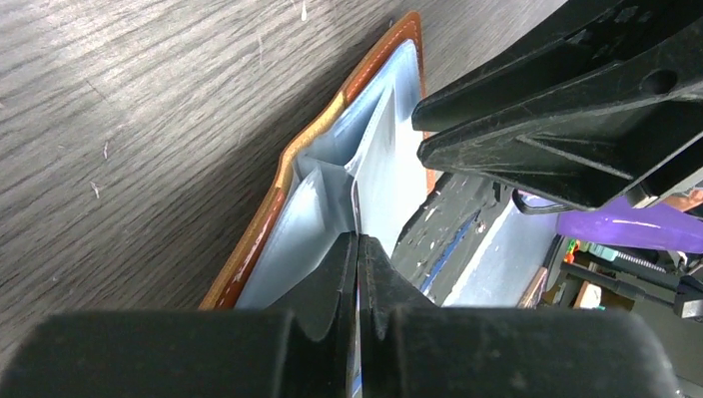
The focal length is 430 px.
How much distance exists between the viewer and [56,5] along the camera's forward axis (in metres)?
0.08

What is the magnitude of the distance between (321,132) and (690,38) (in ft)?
0.37

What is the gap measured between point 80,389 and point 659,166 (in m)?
0.18

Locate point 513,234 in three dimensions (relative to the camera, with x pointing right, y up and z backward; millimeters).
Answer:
(174, -39, -458)

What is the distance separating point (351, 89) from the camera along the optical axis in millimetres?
148

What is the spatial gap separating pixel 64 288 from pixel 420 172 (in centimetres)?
15.2

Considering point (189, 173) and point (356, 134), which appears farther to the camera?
point (356, 134)

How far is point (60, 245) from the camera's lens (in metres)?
0.10

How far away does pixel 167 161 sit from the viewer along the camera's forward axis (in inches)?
4.36

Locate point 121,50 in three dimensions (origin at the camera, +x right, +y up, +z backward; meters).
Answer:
(-0.050, 0.032, -0.094)

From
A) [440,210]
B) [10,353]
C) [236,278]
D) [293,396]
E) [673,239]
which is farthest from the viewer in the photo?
[673,239]

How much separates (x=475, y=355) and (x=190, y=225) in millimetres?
106

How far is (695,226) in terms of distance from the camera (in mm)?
616

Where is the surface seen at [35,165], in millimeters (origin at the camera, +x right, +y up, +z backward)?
(-64, 7, -88)

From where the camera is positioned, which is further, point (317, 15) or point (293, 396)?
point (317, 15)

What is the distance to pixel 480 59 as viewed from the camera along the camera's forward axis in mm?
252

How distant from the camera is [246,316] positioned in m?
0.03

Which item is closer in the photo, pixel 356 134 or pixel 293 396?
pixel 293 396

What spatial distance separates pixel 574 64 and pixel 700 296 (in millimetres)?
638

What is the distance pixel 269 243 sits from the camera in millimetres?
123

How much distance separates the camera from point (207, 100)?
11.4cm

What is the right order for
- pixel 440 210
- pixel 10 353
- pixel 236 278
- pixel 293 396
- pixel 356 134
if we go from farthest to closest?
pixel 440 210, pixel 356 134, pixel 236 278, pixel 10 353, pixel 293 396

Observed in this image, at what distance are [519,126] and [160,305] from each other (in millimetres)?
127
